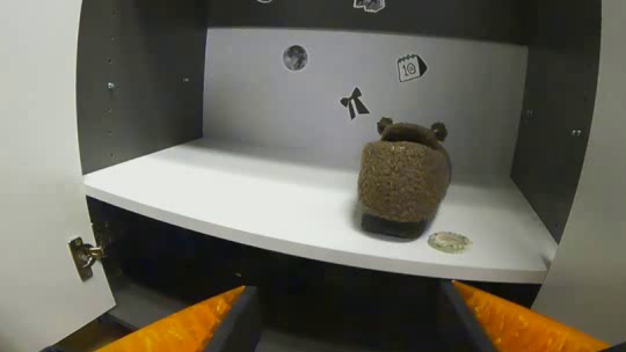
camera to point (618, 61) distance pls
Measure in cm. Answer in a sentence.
It's 15.9cm away.

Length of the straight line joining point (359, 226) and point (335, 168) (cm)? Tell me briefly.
About 17.5cm apart.

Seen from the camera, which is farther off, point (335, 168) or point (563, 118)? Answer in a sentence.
The farther one is point (335, 168).

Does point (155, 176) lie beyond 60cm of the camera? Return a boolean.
false

